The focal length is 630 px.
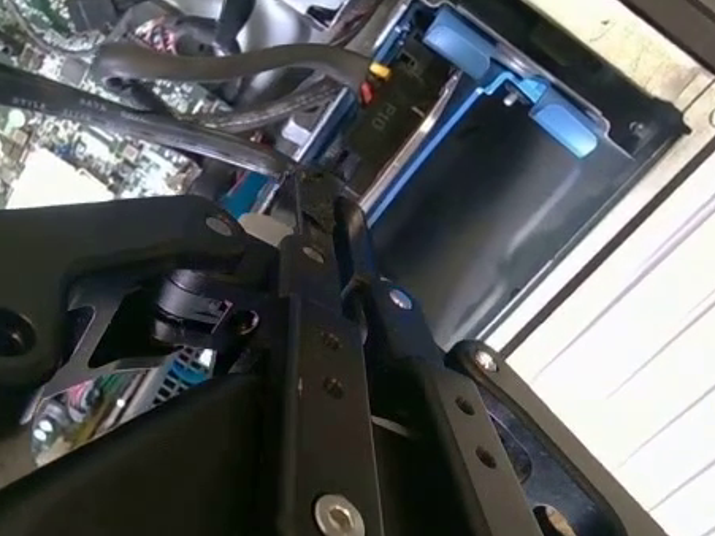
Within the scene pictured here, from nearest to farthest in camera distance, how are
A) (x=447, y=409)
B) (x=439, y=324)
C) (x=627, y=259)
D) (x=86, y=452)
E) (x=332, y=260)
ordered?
(x=86, y=452), (x=447, y=409), (x=332, y=260), (x=439, y=324), (x=627, y=259)

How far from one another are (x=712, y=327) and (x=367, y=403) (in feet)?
1.060

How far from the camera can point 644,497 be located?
401mm

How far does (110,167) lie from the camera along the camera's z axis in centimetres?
30.5

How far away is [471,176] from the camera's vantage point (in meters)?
0.266

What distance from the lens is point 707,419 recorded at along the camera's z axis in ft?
1.226

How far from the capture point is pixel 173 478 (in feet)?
0.222

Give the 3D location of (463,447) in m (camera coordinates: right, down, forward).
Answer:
(0.014, 0.023, 0.083)

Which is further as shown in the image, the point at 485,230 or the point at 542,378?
the point at 542,378

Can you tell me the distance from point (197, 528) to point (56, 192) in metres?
0.284

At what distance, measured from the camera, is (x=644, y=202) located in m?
0.153

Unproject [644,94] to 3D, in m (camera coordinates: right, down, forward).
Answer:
(0.062, -0.038, 0.141)

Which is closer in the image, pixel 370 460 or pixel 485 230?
pixel 370 460

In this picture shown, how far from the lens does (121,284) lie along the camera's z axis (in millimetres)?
89

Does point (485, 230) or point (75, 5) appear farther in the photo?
point (75, 5)

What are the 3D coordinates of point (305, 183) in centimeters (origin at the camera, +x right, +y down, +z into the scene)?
(-1.2, -2.0, 14.5)

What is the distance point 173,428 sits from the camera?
73 millimetres

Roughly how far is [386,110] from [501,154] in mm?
113

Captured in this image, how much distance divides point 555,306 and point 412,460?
9.0 cm

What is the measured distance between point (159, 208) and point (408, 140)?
82 millimetres

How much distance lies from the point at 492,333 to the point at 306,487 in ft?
0.367

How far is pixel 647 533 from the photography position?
0.093m

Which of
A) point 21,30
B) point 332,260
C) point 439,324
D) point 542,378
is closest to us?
point 332,260
